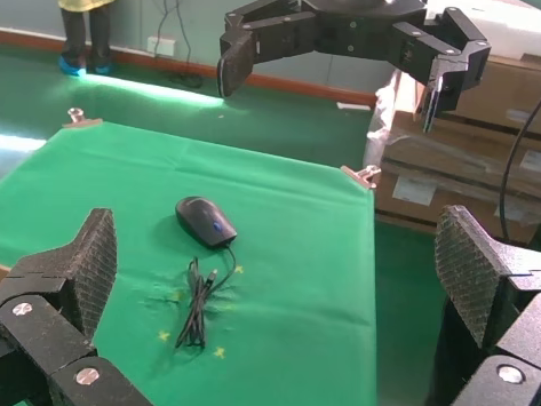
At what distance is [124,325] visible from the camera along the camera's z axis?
1.842 ft

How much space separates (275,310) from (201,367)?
0.407 ft

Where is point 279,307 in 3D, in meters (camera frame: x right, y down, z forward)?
(0.010, 0.130, 0.623)

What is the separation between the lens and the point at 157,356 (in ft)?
1.758

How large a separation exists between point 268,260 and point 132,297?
0.193m

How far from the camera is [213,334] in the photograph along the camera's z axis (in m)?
0.573

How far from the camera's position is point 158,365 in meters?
0.526

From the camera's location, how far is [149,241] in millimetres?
695

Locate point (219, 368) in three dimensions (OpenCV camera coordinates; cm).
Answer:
(-5.6, 17.8, 53.3)

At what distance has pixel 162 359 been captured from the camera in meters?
0.533

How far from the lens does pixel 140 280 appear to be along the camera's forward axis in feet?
2.058

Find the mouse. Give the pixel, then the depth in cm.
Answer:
[207, 221], 72.2 cm

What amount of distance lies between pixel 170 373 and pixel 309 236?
313mm

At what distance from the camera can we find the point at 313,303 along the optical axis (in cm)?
63.8
